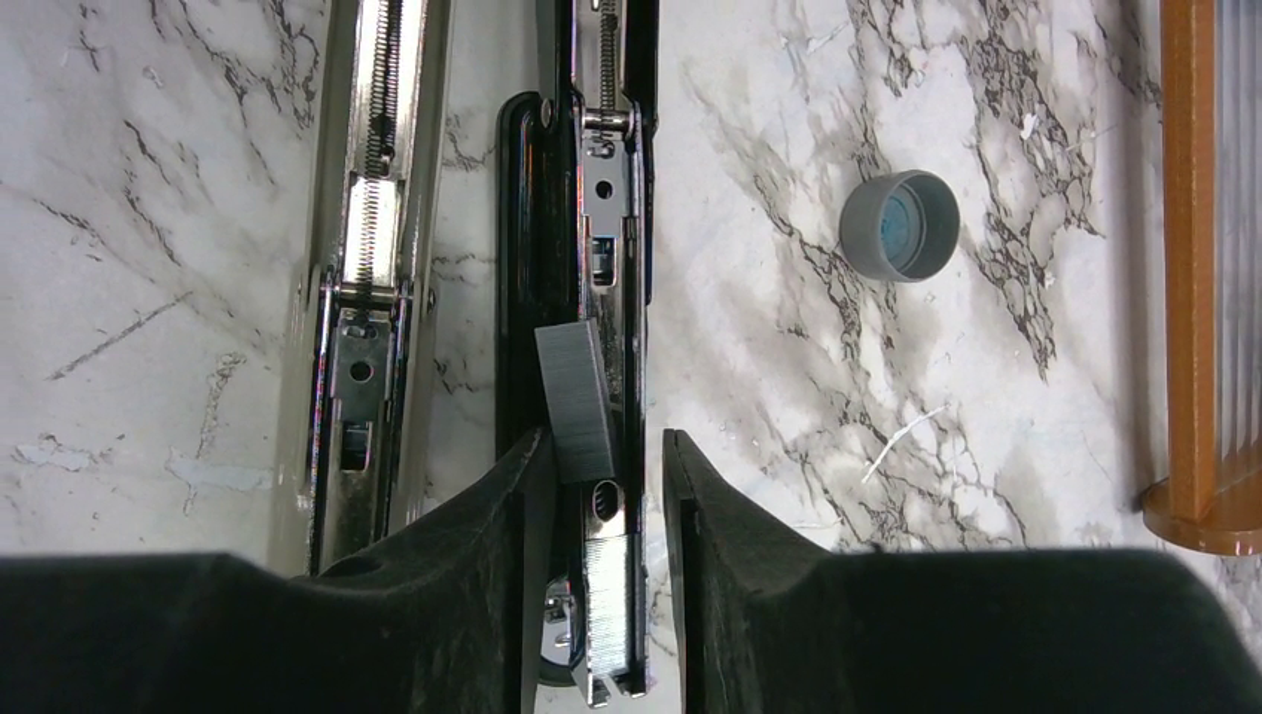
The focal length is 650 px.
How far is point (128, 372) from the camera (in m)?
0.139
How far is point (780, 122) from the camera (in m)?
0.185
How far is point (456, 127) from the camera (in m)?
0.155
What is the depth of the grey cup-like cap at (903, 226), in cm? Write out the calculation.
Real size ≈ 3.7 cm
Edge pixels: (840, 226), (959, 226)
Apparent size = 959 − 840 = 119 px
Distance = focal length × real size ÷ apparent size = 650 × 3.7 ÷ 119 = 20.2 cm
